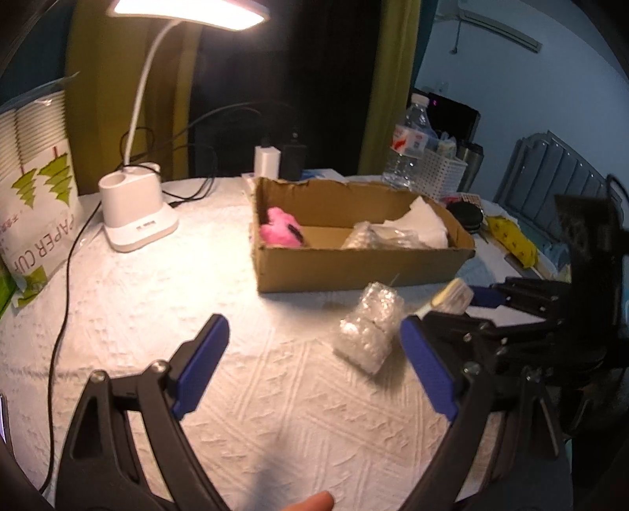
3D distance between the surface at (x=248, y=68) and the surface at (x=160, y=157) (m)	0.43
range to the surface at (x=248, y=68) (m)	0.58
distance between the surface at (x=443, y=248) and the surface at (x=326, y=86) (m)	0.90
